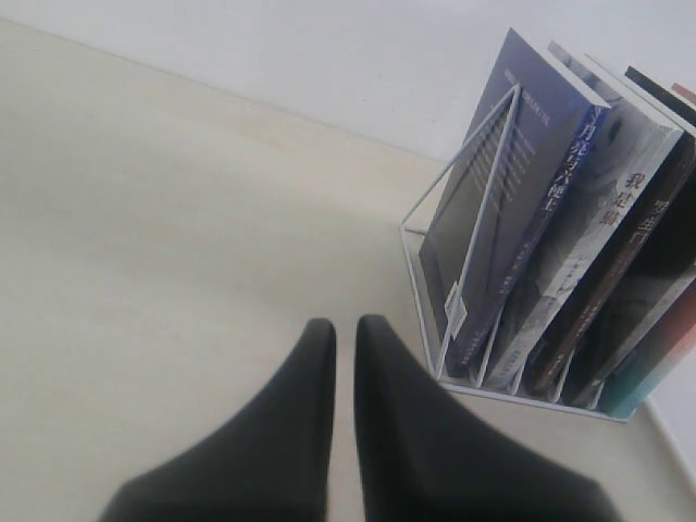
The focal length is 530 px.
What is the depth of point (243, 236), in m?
0.449
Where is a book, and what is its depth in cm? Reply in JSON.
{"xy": [559, 116], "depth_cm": 31.5}
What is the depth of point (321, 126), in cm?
67.9
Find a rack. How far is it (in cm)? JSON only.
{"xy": [470, 385], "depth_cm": 38.8}
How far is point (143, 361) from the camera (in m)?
0.323
